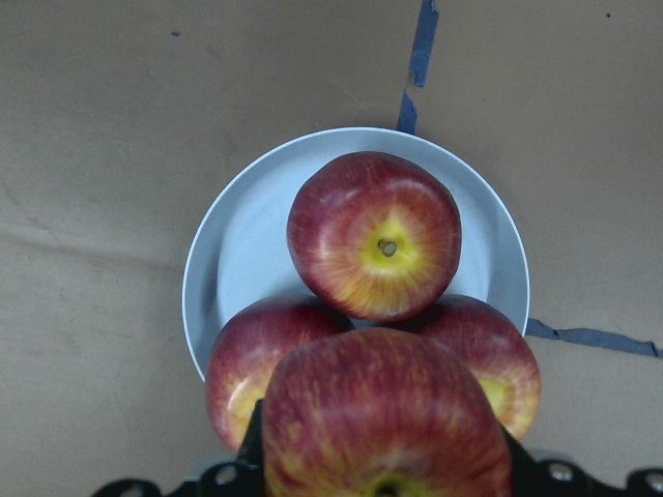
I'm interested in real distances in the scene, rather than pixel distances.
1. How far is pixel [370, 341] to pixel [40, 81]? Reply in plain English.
They're about 22.3 centimetres apart.
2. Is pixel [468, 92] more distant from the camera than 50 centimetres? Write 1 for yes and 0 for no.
0
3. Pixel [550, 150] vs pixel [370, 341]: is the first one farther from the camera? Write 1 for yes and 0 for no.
1
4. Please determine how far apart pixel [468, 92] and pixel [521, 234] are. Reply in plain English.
Just about 8.4 centimetres.
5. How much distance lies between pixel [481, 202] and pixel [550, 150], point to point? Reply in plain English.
About 5.1 centimetres, straight-line.
